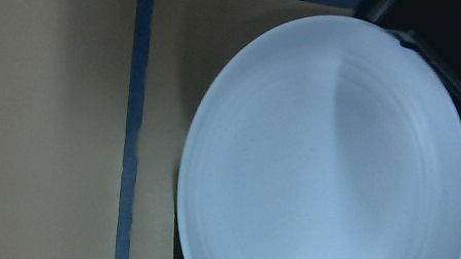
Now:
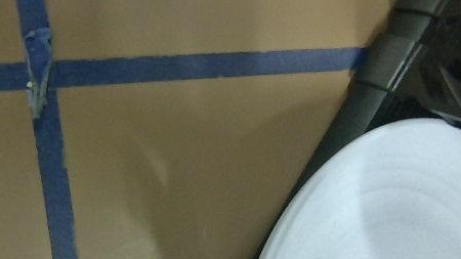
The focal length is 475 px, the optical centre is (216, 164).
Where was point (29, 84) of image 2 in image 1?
out of view
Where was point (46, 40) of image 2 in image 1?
out of view
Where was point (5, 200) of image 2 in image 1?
[110, 39]
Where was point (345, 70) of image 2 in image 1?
[350, 9]
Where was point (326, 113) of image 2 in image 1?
hidden
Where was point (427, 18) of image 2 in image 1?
out of view
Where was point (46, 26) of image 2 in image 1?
out of view
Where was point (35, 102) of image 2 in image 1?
out of view
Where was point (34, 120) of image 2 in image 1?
out of view
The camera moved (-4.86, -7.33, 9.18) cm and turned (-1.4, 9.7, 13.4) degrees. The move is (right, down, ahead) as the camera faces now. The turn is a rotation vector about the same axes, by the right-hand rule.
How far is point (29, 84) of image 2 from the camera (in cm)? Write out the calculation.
In image 1: out of view, so can't triangulate
Estimated depth ≈ 16.8 cm
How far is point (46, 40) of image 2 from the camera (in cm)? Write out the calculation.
In image 1: out of view, so can't triangulate
Estimated depth ≈ 16.6 cm
